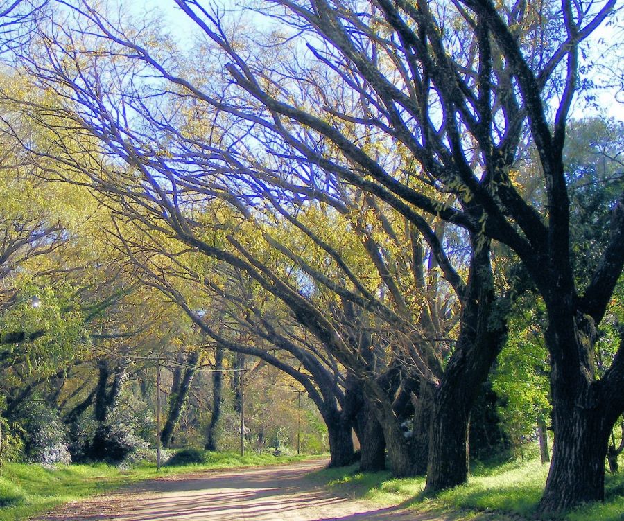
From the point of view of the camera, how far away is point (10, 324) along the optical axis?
16078 millimetres

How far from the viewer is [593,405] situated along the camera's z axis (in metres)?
10.4

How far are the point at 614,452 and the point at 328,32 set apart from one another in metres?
10.1

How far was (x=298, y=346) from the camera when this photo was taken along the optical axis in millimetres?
28625

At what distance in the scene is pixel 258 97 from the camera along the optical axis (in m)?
11.6

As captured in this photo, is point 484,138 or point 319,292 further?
point 319,292

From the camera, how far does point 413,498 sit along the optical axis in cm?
1541

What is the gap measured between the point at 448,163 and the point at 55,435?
26913 millimetres

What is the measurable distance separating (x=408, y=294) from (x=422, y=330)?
85cm

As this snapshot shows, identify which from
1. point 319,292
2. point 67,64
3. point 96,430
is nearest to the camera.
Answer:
point 67,64

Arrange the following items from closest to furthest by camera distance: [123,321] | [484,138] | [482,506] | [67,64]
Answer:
1. [484,138]
2. [482,506]
3. [67,64]
4. [123,321]

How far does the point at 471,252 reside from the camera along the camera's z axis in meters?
14.3

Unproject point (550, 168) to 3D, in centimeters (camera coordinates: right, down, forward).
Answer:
(329, -128, 988)

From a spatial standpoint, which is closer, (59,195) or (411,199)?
(411,199)

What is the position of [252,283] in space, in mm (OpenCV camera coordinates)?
(-1625, 618, 19656)

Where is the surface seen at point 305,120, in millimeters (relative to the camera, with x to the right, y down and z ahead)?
(-104, -2209, 11336)

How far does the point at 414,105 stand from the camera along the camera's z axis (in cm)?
1153

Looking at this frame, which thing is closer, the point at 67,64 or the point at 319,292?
the point at 67,64

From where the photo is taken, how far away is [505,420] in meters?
21.5

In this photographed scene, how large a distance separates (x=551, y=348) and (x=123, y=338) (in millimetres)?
22688

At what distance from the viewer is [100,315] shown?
24.4m

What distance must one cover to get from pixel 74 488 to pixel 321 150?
54.2 ft

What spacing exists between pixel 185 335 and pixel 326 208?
57.8ft
